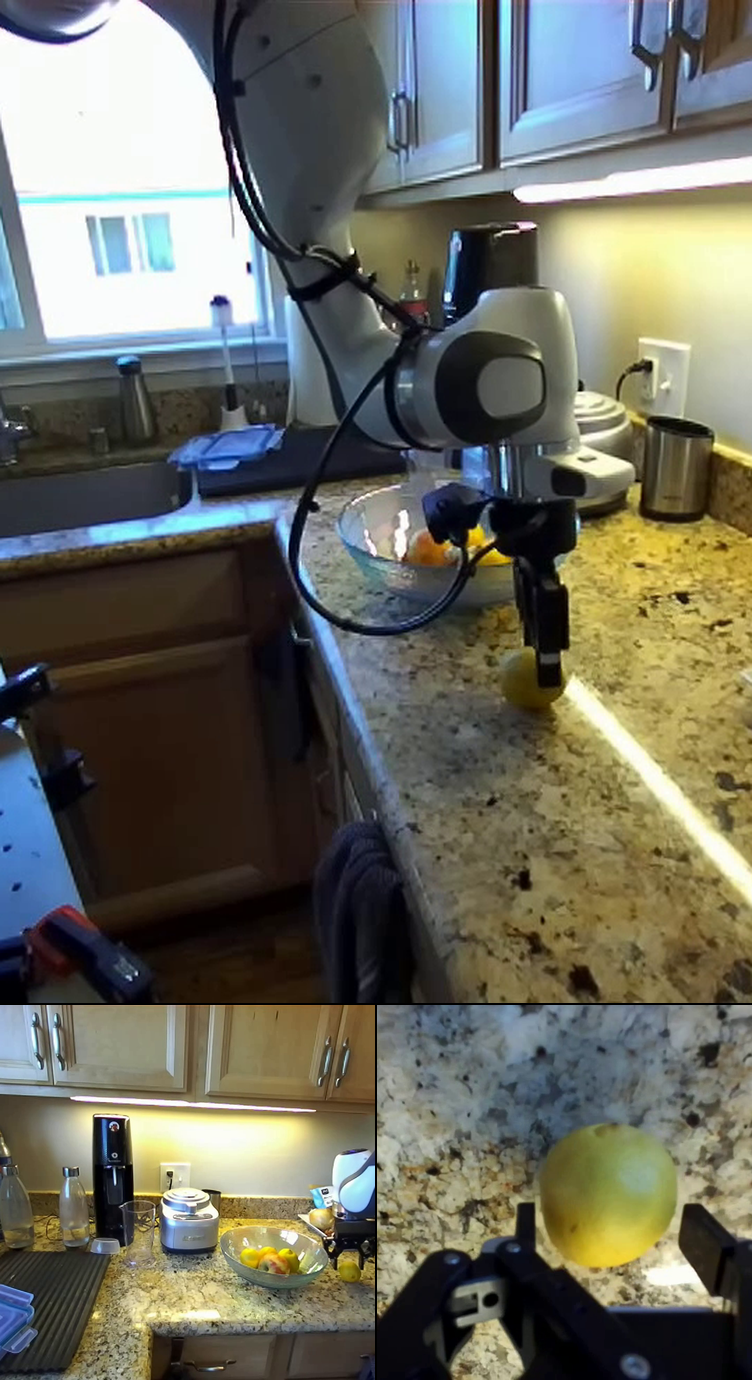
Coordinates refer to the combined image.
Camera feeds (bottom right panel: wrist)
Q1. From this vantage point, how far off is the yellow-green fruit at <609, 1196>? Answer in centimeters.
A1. 13.7 centimeters.

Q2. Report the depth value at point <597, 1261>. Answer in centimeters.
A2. 15.1 centimeters.

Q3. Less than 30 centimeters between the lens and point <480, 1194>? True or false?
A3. True.

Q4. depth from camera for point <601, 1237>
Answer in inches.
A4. 5.6 inches.

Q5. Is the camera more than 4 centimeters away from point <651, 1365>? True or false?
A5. True.

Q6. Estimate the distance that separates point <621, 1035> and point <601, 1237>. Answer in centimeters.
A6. 8.9 centimeters.

